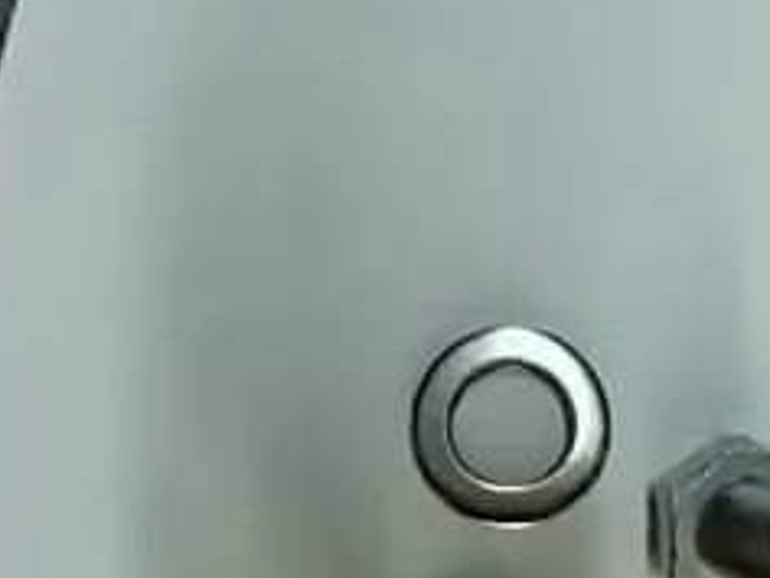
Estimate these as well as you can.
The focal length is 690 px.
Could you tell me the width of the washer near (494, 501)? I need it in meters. 0.037 m
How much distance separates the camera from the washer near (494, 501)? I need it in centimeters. 12.7 cm
